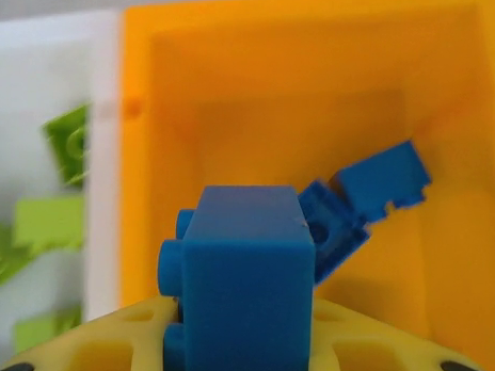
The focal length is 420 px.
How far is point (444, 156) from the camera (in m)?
0.156
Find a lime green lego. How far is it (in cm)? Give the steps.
Position in the image: (65, 131)
Edge pixels: (64, 182), (65, 114)
Apparent size = √((65 − 64)² + (182 − 114)²) = 68 px
Real size ≈ 3.1 cm
Distance from the camera = focal length × real size / apparent size = 420 × 3.1 / 68 = 19.1 cm
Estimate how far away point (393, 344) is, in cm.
6.6
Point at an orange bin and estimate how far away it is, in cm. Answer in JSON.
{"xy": [278, 89], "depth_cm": 18.5}
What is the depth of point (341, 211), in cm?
16.8
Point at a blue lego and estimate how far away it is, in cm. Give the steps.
Position in the image: (240, 265)
Edge pixels: (180, 300), (312, 300)
Apparent size = 312 − 180 = 132 px
Real size ≈ 1.8 cm
Distance from the camera = focal length × real size / apparent size = 420 × 1.8 / 132 = 5.7 cm
